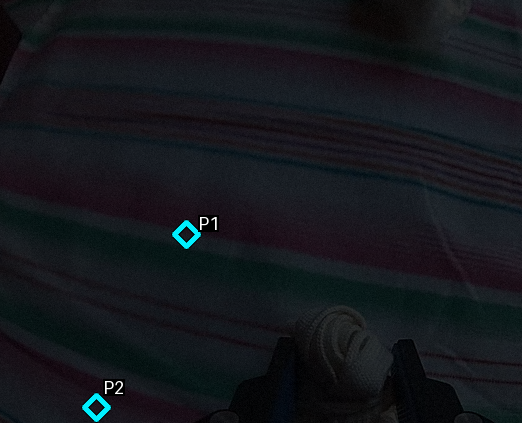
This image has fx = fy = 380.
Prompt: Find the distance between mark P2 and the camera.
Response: 13.6 cm

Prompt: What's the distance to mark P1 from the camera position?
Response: 16.0 cm

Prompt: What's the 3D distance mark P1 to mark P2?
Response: 8.5 cm

